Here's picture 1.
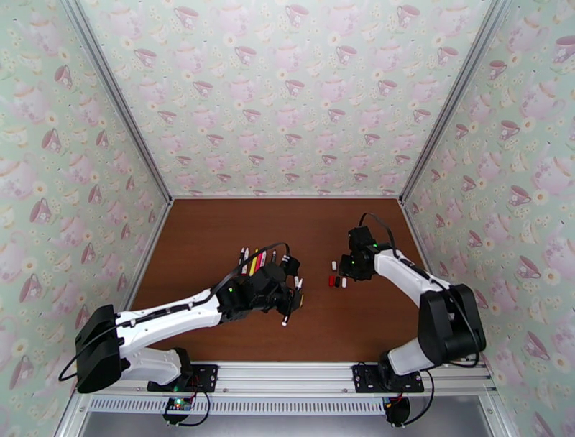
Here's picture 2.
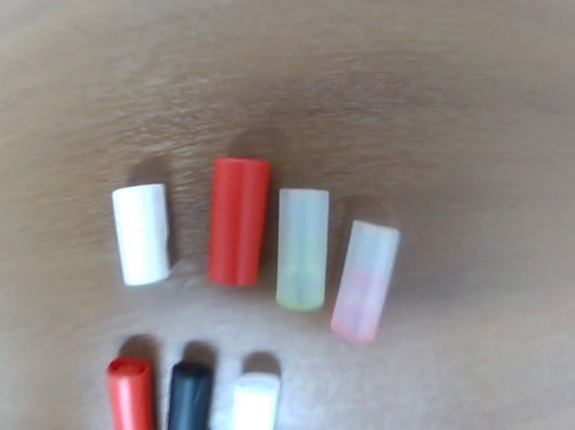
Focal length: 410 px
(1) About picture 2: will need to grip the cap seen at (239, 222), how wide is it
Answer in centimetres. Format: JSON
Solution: {"estimate_cm": 1.7}
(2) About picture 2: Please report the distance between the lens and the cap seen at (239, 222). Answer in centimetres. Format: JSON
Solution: {"estimate_cm": 12.3}
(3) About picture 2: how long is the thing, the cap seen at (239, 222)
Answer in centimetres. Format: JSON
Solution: {"estimate_cm": 4.0}
